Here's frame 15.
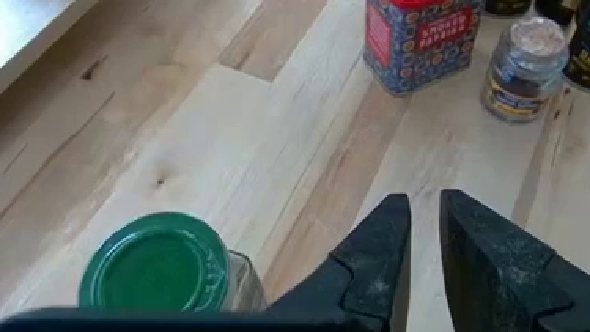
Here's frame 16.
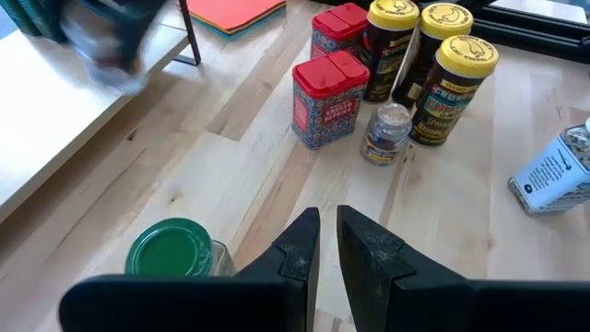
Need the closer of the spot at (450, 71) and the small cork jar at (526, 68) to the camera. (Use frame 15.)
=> The small cork jar at (526, 68)
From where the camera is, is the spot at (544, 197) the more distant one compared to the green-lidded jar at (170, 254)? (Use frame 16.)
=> Yes
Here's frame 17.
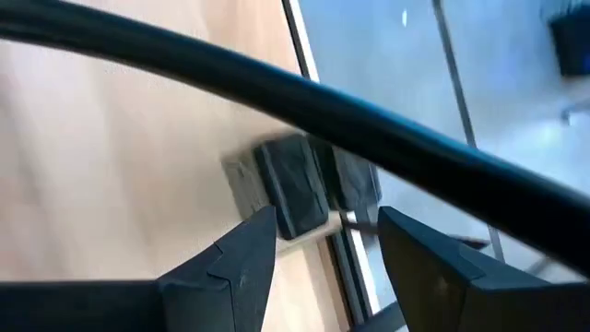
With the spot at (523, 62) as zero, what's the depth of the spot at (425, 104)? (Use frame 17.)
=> -19.5 inches
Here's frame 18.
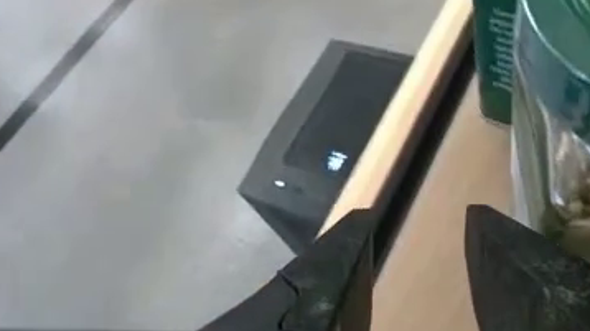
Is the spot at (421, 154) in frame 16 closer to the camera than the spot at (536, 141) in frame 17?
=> Yes
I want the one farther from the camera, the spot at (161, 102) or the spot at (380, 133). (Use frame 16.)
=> The spot at (161, 102)
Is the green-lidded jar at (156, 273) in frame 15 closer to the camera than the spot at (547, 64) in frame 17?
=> Yes
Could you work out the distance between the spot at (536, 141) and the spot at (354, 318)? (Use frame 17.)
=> 94.5 inches
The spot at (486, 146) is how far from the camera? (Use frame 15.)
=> 11.6 inches
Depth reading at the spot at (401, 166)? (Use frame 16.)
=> 12.6 inches
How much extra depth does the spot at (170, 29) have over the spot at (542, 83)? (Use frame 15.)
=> 4.1 inches
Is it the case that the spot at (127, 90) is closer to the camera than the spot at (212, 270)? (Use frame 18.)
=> No
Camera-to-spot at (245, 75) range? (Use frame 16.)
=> 15.7 inches
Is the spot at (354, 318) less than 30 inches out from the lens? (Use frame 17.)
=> Yes
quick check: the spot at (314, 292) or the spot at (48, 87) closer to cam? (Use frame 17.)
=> The spot at (48, 87)
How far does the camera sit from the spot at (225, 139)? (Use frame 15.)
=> 12.5 inches
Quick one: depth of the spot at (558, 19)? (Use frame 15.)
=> 13.1 inches
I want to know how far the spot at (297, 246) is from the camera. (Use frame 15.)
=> 10.9 inches
